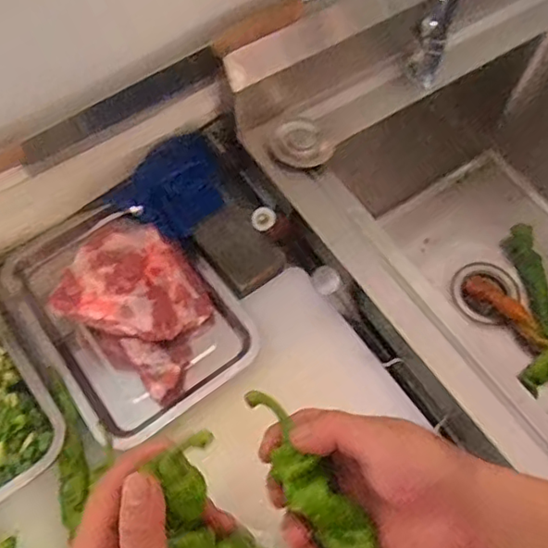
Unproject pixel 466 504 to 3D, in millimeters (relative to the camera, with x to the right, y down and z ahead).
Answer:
(111, 134, 346)

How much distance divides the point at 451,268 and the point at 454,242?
0.229 feet

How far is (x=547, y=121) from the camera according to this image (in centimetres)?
103.6

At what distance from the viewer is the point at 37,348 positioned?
2.231ft

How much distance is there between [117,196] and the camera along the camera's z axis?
0.79 metres

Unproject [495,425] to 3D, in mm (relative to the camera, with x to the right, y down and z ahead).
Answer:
(226, 155, 609)

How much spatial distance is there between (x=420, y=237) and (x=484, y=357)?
18.25 inches

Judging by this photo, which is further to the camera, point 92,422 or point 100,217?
point 100,217

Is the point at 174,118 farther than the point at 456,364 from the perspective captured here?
Yes

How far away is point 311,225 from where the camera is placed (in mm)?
722

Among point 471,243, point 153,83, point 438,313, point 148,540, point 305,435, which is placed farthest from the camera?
point 471,243

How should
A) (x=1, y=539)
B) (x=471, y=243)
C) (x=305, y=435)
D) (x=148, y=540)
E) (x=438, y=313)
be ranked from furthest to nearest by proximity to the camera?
1. (x=471, y=243)
2. (x=438, y=313)
3. (x=1, y=539)
4. (x=305, y=435)
5. (x=148, y=540)

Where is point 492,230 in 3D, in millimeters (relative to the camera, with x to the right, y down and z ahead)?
(390, -78, 1061)

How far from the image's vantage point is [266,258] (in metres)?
0.72

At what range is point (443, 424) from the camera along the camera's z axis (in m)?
0.69

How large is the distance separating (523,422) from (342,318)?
220 millimetres

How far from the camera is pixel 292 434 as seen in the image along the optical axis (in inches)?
15.24

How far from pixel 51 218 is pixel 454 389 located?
1.748 feet

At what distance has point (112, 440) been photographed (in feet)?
2.08

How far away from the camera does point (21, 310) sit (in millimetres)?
713

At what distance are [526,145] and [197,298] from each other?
74.9cm

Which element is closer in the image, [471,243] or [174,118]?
[174,118]

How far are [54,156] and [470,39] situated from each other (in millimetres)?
708
